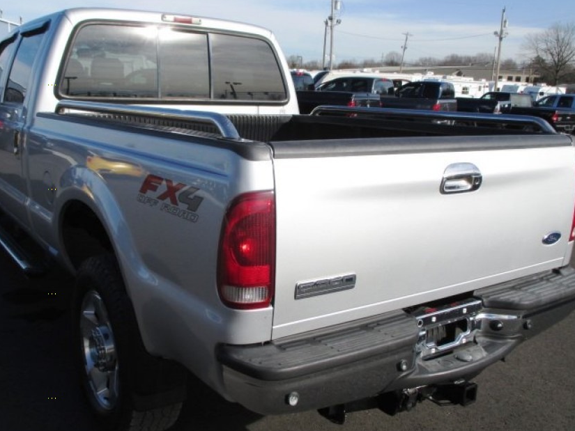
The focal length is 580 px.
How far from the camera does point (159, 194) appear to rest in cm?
225

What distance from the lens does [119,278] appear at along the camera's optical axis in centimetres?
261

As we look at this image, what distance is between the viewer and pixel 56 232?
3.31 m

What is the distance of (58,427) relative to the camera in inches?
114

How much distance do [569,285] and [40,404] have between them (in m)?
2.78

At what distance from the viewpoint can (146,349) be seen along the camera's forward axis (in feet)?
8.02

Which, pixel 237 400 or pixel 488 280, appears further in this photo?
pixel 488 280

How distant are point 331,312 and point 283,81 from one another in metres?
3.22

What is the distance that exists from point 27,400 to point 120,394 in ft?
2.85

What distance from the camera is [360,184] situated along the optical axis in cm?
213

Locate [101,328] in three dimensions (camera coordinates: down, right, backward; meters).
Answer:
(0.53, -0.88, -2.74)

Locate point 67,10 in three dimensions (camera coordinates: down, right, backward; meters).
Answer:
(-1.34, -1.44, -3.77)

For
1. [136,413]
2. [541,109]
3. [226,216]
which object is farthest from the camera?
[541,109]

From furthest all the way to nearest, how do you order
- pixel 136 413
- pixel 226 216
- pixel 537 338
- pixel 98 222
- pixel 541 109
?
pixel 541 109
pixel 537 338
pixel 98 222
pixel 136 413
pixel 226 216

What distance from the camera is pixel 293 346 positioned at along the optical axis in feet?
6.85

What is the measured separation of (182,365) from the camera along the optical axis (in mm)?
2490

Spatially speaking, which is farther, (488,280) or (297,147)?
(488,280)

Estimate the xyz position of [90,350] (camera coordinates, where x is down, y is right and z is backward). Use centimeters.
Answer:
(70, -101, -298)

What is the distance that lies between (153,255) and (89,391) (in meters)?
1.07

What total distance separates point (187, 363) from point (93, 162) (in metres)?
1.13

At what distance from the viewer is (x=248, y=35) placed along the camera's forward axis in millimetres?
4761

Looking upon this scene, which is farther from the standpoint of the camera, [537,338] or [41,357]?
[537,338]

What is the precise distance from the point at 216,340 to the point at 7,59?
360 centimetres
